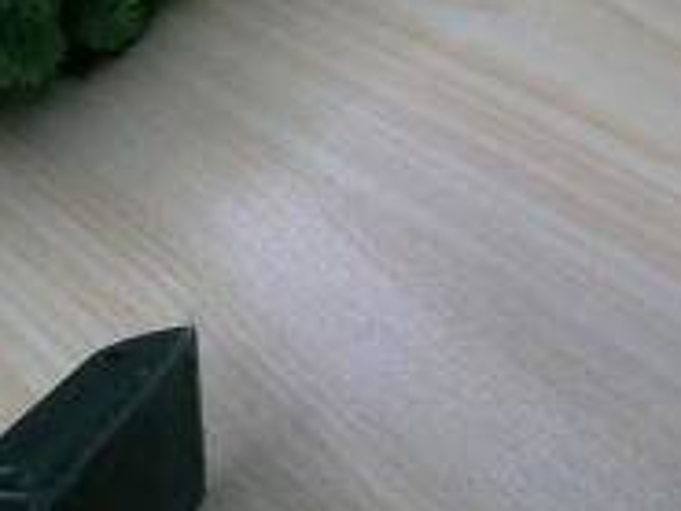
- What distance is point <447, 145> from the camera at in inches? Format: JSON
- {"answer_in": 5.3}
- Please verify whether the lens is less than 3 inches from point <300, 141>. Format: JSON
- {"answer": false}
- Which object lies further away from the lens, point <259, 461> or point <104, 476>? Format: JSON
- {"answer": "point <259, 461>"}
